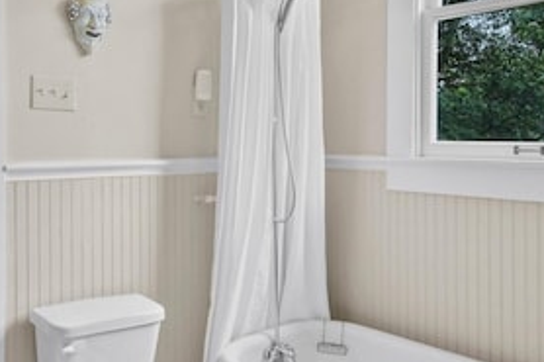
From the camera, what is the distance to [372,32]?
8.79 ft

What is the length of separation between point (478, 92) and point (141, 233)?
135cm

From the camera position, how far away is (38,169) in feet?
6.23

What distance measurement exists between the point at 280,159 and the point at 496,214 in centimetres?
78

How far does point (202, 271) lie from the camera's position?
95.6 inches

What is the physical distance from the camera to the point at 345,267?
277 centimetres

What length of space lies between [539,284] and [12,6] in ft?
6.30

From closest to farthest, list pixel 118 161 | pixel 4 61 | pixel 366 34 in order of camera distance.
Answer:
1. pixel 4 61
2. pixel 118 161
3. pixel 366 34

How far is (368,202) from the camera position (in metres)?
2.69

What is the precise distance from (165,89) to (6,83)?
631 millimetres

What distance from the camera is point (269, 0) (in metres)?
2.42

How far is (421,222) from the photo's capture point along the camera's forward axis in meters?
2.52

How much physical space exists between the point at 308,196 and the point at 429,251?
1.64ft

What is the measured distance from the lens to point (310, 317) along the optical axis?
262cm

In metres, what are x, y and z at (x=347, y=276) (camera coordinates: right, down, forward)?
(0.31, 0.42, 2.77)

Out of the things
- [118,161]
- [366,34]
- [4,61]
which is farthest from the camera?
[366,34]

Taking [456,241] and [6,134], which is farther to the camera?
[456,241]

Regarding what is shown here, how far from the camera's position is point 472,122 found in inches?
98.6

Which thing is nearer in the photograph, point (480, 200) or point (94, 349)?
point (94, 349)

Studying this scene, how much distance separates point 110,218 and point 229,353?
0.64m

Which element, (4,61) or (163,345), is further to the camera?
(163,345)

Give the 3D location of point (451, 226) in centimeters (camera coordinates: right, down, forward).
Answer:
(64, 17, 244)

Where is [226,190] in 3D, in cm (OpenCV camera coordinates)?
(-18, 4, 234)
